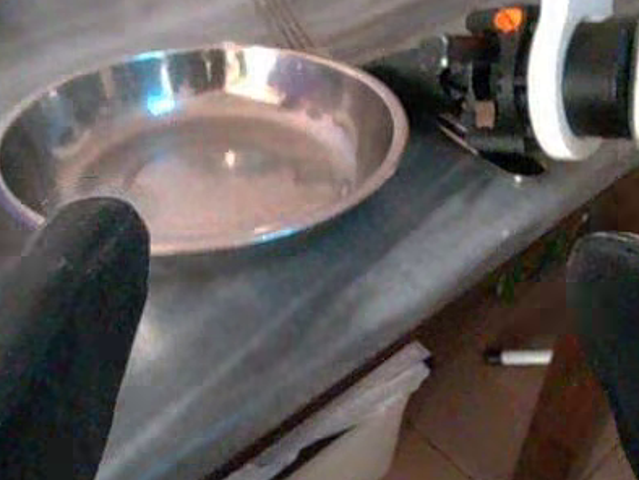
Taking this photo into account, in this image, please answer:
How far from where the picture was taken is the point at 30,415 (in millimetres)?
63

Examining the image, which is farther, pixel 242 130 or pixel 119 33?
pixel 119 33

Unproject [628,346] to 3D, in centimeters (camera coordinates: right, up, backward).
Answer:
(4.1, -1.4, -8.7)

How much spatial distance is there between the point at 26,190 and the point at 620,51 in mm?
222

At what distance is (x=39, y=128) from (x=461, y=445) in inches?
35.31

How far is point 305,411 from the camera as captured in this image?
21.0 cm

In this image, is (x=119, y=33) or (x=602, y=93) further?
(x=119, y=33)

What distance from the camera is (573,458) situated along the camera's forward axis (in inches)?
30.57

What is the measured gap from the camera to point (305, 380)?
0.205m

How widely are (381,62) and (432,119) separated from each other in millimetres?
37

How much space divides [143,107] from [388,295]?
5.88 inches

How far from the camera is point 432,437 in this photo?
3.373ft

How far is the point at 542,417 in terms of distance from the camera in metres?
0.790

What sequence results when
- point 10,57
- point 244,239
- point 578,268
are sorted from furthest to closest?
point 10,57
point 244,239
point 578,268

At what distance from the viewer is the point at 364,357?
0.219 metres

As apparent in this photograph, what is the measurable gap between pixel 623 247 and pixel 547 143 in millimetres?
176

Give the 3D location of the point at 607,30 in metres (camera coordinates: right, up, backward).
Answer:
(0.106, 0.077, -0.237)

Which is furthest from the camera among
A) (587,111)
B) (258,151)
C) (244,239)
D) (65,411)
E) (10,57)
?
(10,57)

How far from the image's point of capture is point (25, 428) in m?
0.063

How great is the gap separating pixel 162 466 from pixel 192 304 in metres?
0.056

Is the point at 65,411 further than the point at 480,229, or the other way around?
the point at 480,229

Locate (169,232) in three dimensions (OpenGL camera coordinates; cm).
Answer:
(-5.6, 0.3, -24.7)

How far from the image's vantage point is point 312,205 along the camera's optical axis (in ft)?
0.857
